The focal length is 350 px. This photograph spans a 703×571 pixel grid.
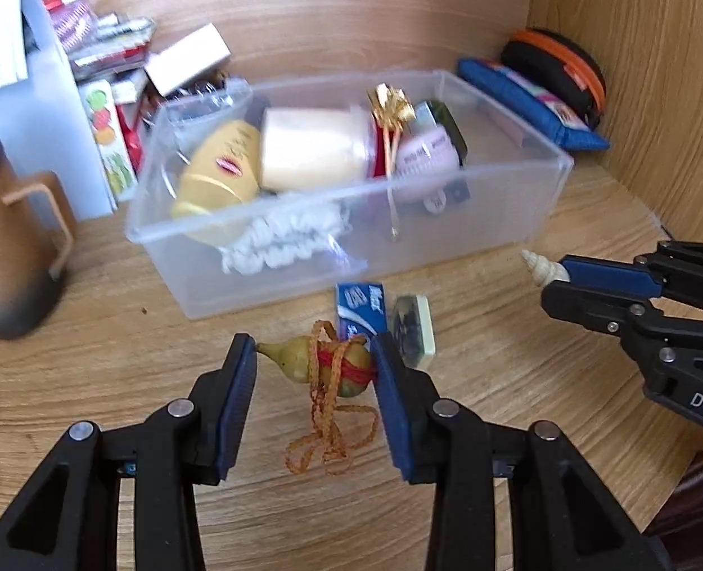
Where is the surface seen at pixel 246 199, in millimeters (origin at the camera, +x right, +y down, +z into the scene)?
(-59, -49, 185)

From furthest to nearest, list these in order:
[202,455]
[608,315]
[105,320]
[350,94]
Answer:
[350,94] → [105,320] → [608,315] → [202,455]

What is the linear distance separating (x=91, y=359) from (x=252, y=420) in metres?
0.105

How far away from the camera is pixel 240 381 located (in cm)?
9.9

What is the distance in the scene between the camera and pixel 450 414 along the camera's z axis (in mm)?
81

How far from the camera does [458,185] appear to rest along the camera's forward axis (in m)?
0.166

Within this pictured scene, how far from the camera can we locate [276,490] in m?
0.132

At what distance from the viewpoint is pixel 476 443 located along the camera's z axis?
0.230ft

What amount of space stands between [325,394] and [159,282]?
147 millimetres

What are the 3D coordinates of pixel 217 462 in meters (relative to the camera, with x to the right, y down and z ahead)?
(-0.028, 0.040, 0.066)

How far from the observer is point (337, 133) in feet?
0.617

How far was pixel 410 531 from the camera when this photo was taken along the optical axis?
4.83 inches

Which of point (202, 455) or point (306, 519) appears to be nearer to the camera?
point (202, 455)

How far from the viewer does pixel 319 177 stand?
0.642ft

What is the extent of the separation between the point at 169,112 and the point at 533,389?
1.020 feet

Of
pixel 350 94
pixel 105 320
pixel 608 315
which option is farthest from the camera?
pixel 350 94

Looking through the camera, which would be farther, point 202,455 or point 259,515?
point 259,515

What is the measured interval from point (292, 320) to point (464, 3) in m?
0.440

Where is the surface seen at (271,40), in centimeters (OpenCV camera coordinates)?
(-7.9, -25.9, 29.3)

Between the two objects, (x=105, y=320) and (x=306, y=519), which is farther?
(x=105, y=320)

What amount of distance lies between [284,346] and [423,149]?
15.3 centimetres

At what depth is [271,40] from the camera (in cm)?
29.2

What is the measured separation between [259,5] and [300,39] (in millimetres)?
62
